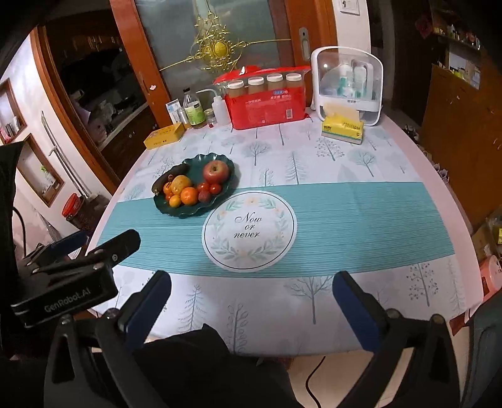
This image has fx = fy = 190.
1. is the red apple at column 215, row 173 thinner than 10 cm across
yes
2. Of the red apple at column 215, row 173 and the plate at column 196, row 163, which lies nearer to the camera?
red apple
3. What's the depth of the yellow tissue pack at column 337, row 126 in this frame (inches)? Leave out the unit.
20.1
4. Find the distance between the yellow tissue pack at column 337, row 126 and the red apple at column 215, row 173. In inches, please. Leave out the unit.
15.8
